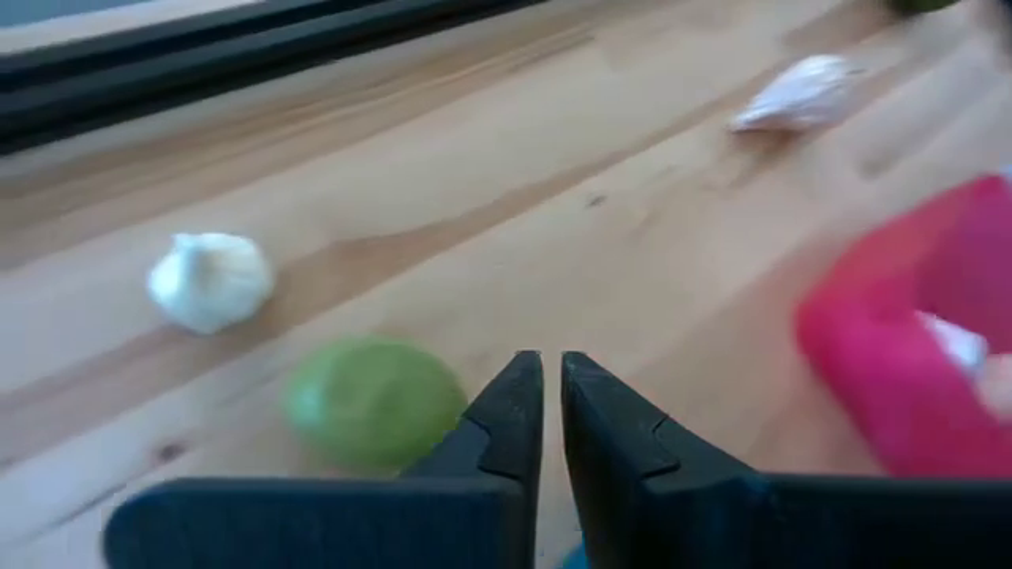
Q1. Is the white garlic bulb at (x=212, y=277) too wide to grasp if the fingers open to 0.072m?
(a) Yes (b) No
A1. (b) No

Q2. quick one: does the white garlic bulb at (x=212, y=277) move right or left to get to the green fruit at (x=373, y=402)?
(a) right (b) left
A2. (a) right

Q3. Toward the white garlic bulb at (x=212, y=277) in the image: is the green fruit at (x=373, y=402) moved up or down?
(a) up (b) down
A3. (a) up

